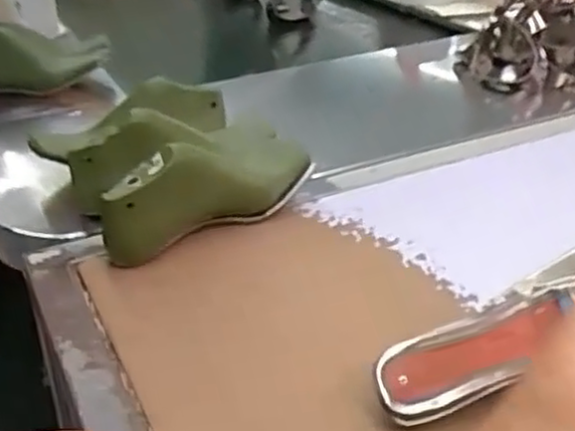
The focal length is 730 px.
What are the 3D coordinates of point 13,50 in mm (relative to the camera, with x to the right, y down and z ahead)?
(-413, -249, 1090)

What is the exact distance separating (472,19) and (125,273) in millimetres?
1004

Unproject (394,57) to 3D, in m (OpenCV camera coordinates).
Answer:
(0.200, -0.295, 1.363)

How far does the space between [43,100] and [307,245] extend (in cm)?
54.5

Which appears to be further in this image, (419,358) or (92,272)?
(92,272)

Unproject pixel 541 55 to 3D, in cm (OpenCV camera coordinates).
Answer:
(39.2, -24.7, 113.2)

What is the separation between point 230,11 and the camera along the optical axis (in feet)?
5.889

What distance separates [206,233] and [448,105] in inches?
33.36

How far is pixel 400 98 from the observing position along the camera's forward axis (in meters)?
1.434

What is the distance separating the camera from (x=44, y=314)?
626mm

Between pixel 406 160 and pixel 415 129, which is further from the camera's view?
pixel 415 129

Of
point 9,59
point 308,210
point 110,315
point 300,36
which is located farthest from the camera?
point 300,36

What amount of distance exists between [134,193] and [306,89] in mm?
775

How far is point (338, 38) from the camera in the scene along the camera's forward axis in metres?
1.567

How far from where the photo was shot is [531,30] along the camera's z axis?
43.19 inches

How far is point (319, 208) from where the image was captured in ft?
2.644

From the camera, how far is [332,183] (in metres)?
0.842

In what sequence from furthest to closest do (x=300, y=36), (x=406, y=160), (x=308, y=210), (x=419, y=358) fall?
1. (x=300, y=36)
2. (x=406, y=160)
3. (x=308, y=210)
4. (x=419, y=358)

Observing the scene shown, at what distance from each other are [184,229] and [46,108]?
0.447m

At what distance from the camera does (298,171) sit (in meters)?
0.776

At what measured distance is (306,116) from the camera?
143.6cm

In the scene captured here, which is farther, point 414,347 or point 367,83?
point 367,83

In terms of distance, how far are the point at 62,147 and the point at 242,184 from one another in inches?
8.21
